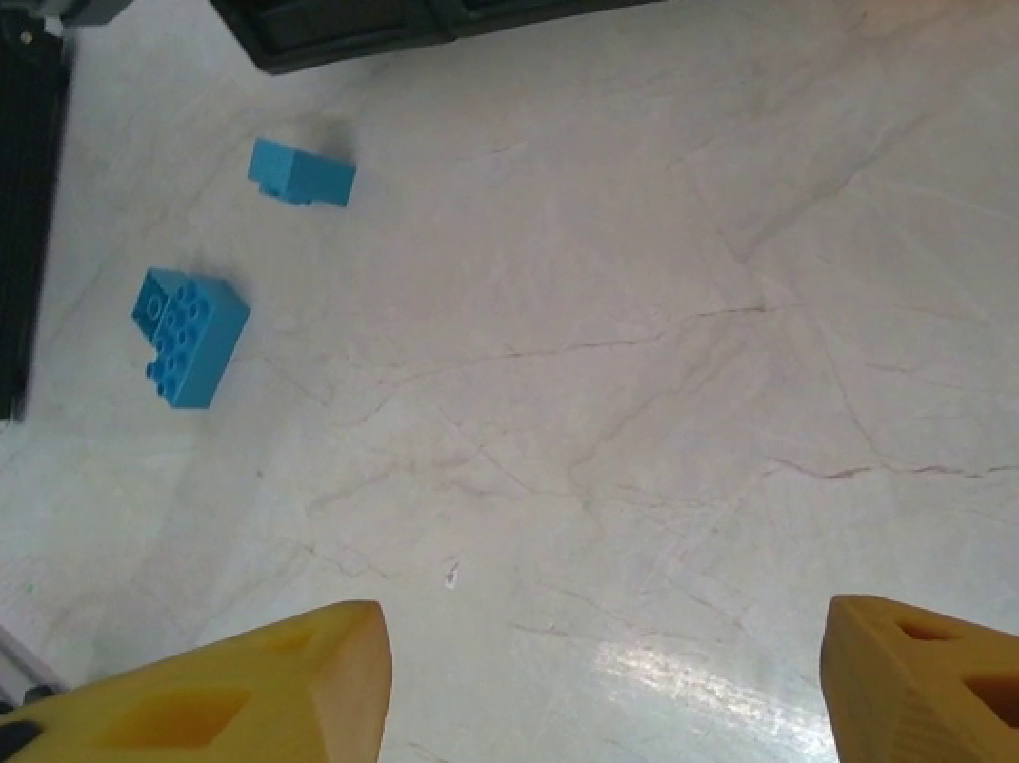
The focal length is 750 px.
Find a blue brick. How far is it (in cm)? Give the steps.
Location: (298, 176)
Endpoints: (249, 163), (350, 192)
Apparent size = √((350 - 249)² + (192 - 163)²) = 105 px
Real size ≈ 4.4 cm
Depth = focal length · real size / apparent size = 750 · 4.4 / 105 = 31.4 cm
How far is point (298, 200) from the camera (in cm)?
32.5
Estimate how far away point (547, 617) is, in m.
0.264
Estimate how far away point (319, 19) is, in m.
0.296
